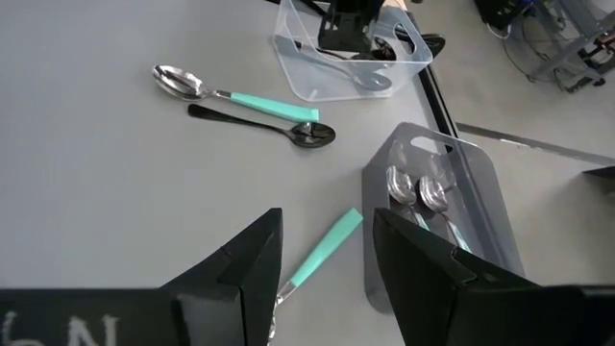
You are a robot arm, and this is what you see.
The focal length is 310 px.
What vertical jog, in the tool frame, puts the fingertips in line with the teal-handled spoon at 326,244? In centimeters, please. A rough figure will do.
Down 12 centimeters.
State the distance between the gripper fingertips and the dark grey bin at 480,193. In centimeters, please. A rough figure will do.
34 centimeters.
How far in front of the end effector tip, along its axis, is the teal-handled spoon at 326,244? In centimeters, please. A rough figure will do.
17 centimeters.
